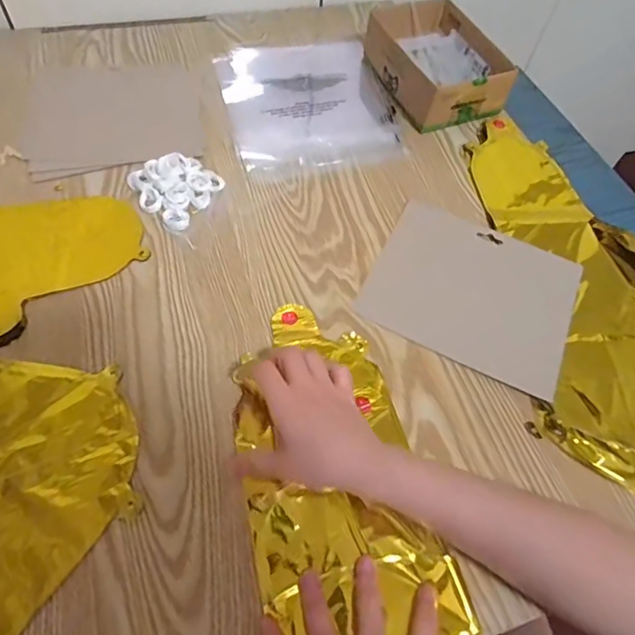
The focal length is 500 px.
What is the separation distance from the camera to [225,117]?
1.952 ft

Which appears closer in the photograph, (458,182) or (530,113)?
(458,182)

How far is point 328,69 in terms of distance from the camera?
676 millimetres

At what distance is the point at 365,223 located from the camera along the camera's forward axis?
545mm

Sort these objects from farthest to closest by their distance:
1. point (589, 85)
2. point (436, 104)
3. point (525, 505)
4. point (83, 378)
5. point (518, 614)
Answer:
point (589, 85) → point (436, 104) → point (83, 378) → point (518, 614) → point (525, 505)

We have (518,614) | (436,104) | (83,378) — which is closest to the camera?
(518,614)

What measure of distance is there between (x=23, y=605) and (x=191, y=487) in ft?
0.411

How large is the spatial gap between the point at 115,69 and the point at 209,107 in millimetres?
159

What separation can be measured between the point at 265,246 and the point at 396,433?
0.222 m

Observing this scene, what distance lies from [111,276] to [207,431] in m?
0.181

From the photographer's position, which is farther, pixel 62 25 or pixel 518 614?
pixel 62 25

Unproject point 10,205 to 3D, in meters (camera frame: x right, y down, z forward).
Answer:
(-0.328, -0.122, 0.517)

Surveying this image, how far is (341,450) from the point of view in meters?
0.379

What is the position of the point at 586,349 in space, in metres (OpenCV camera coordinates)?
(0.249, 0.025, 0.481)

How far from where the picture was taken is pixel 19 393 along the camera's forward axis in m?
0.428

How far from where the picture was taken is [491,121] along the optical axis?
634 mm

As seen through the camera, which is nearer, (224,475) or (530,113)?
(224,475)

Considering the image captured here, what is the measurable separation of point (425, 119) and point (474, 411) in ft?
1.191

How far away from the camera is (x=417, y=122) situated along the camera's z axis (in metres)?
0.626

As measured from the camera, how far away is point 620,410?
0.465 metres

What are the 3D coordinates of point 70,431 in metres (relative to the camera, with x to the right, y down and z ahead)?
(-0.198, 0.088, 0.418)

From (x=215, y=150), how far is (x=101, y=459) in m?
0.349

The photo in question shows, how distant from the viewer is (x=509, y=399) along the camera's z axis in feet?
1.527
